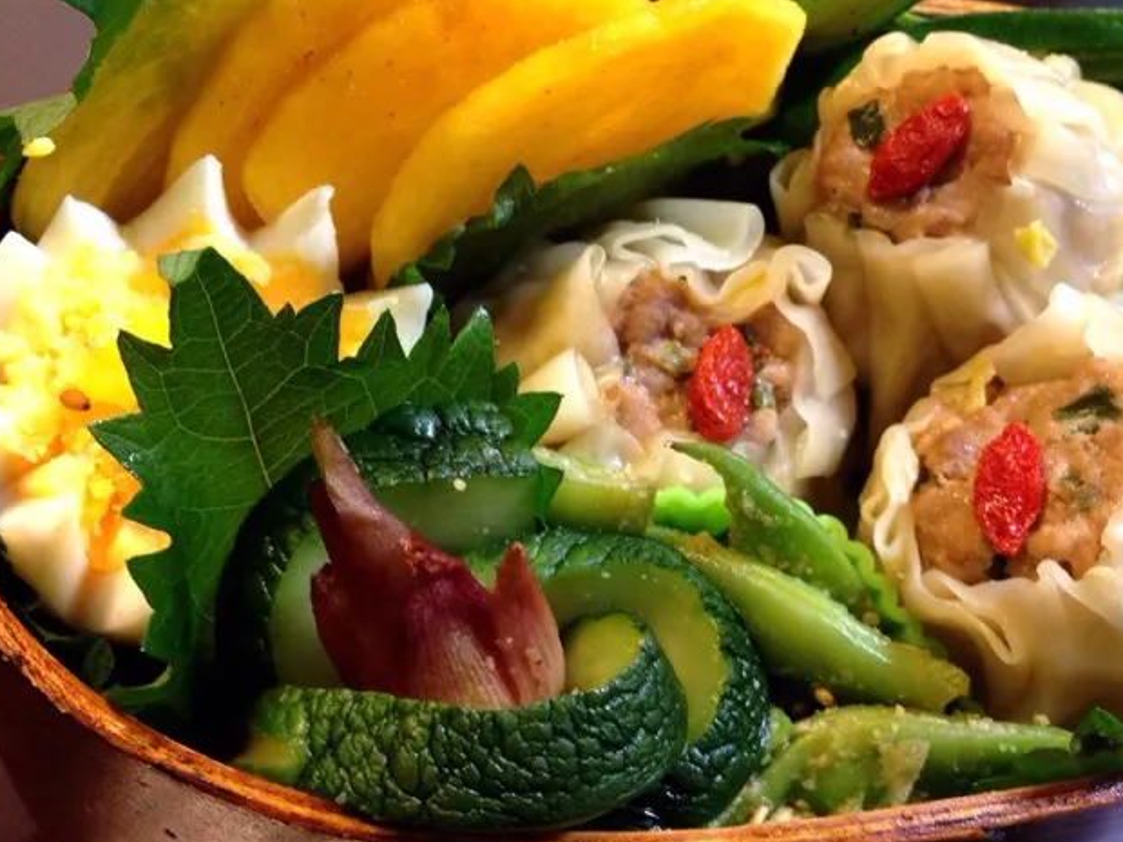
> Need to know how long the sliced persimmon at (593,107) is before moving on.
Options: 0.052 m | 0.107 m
0.052 m
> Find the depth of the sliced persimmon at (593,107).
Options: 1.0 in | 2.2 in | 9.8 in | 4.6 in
9.8 in
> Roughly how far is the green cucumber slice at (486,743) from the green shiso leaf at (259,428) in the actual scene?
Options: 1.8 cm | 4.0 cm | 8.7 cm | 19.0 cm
4.0 cm
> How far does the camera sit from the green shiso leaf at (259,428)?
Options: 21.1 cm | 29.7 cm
21.1 cm
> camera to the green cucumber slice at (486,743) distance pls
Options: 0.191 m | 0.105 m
0.191 m
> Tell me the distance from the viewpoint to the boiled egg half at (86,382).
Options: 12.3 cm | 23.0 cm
23.0 cm
